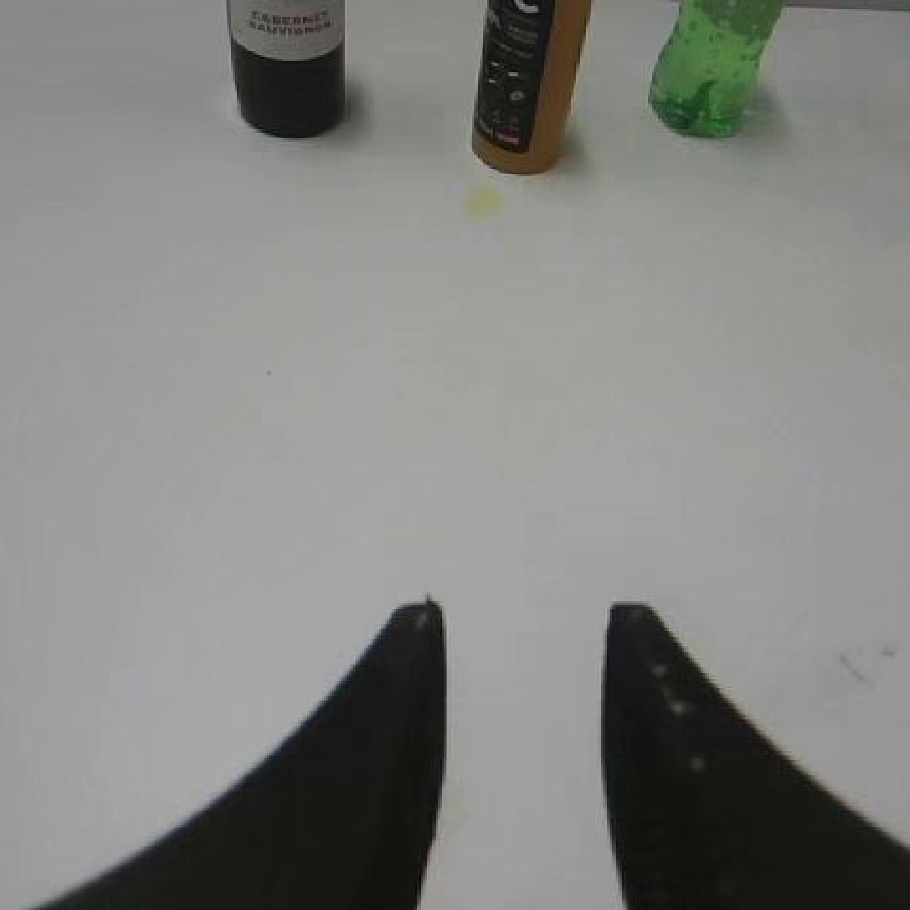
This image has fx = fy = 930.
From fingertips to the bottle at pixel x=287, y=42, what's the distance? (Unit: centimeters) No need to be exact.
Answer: 44 cm, roughly.
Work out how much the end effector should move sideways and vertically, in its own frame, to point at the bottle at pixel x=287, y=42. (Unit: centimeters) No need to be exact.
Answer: Move the gripper 12 cm left and 9 cm up.
